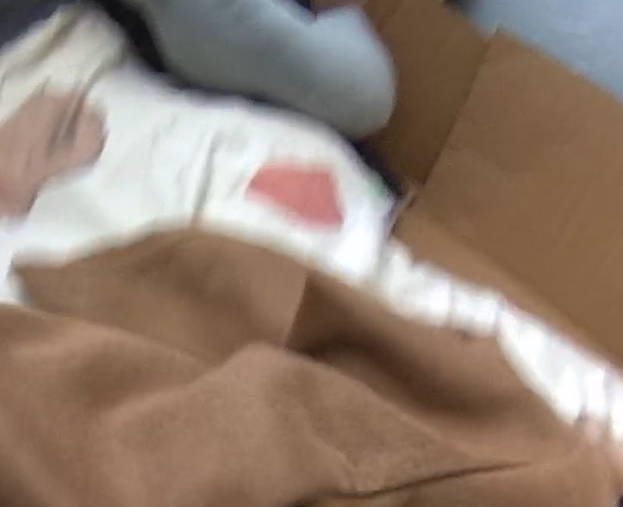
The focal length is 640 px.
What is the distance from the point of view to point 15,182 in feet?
1.14

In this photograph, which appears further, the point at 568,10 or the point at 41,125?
the point at 568,10

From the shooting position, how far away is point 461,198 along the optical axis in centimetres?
66.9

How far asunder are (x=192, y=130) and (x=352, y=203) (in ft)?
0.39

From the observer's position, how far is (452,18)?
609 mm

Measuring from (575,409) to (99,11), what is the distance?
0.46 meters

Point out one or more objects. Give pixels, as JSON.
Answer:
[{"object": "crumpled brown fleece garment", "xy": [144, 421]}]

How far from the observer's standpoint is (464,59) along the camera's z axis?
622 millimetres

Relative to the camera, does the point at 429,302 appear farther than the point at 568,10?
No

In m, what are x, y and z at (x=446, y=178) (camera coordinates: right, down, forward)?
(0.146, -0.083, 0.673)

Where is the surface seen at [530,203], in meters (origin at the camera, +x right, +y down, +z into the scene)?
(0.226, -0.059, 0.632)

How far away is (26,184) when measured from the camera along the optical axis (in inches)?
13.67

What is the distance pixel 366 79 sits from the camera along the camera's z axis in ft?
1.68

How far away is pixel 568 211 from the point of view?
61.4cm

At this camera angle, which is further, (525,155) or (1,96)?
(525,155)

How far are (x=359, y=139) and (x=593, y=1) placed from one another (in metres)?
0.30

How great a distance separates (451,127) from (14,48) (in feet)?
1.42

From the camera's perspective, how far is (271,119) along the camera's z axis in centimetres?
45.4
